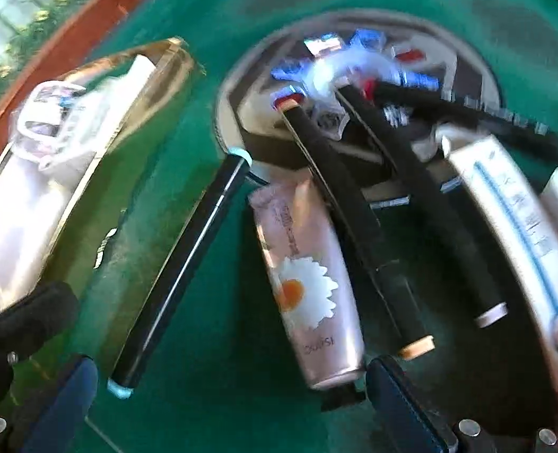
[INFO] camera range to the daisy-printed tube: 127 millimetres
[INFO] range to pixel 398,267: 121 millimetres
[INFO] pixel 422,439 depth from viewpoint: 67 millimetres
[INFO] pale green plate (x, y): not in the image
